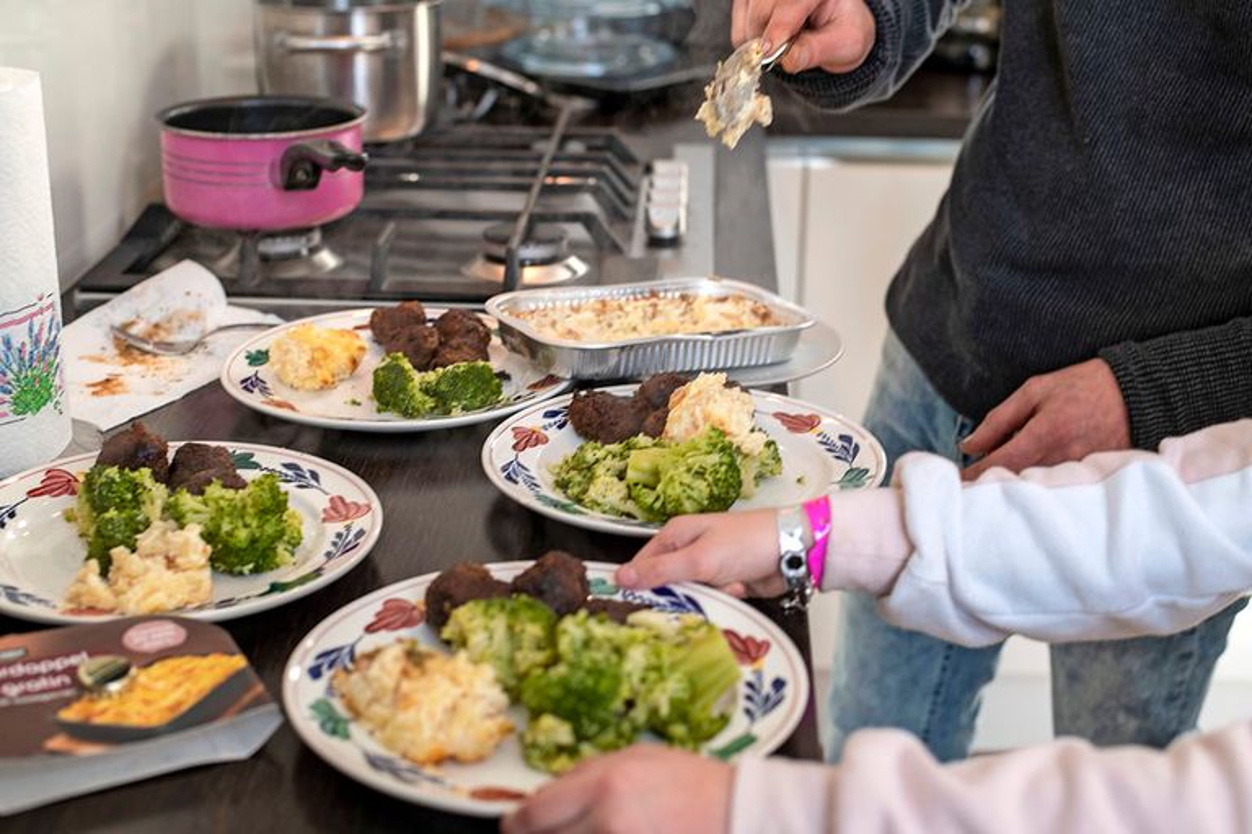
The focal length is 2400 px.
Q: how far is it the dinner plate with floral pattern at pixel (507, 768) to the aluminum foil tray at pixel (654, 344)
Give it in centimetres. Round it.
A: Around 49 cm.
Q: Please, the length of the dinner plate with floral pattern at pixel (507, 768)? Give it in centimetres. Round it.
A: Around 28 cm.
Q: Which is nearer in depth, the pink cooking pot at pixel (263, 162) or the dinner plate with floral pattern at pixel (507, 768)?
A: The dinner plate with floral pattern.
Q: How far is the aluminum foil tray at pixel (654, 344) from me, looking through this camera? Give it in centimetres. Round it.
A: Around 169 cm.
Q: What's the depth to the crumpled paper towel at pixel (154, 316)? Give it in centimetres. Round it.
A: Around 180 cm.
